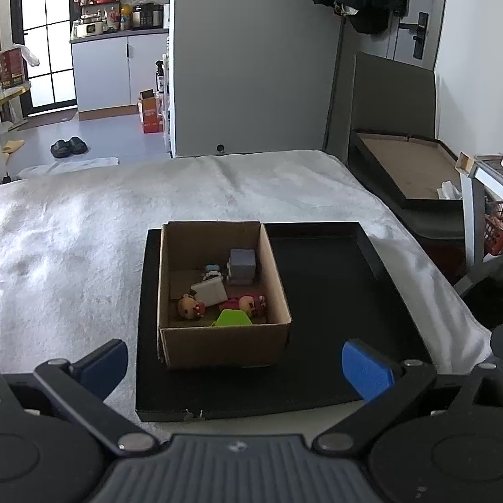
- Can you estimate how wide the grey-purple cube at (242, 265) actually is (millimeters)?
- 41 mm
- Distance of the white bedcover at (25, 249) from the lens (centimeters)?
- 56.3 cm
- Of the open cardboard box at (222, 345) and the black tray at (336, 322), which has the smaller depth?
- the open cardboard box
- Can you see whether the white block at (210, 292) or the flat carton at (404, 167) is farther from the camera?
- the flat carton
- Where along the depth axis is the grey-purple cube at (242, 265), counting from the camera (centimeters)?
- 47.6 cm
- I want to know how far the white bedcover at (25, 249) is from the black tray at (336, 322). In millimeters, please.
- 563 mm
